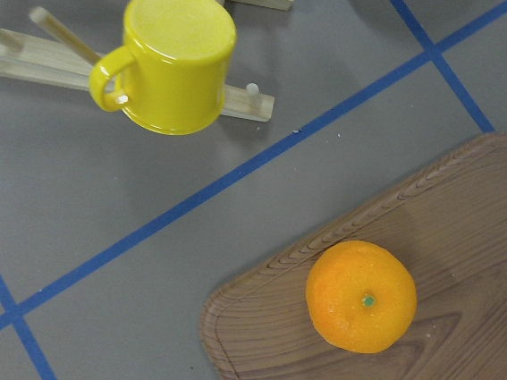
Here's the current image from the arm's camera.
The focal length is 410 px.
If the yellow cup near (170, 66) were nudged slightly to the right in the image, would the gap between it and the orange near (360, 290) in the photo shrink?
yes
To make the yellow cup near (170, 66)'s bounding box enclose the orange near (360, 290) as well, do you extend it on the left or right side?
right
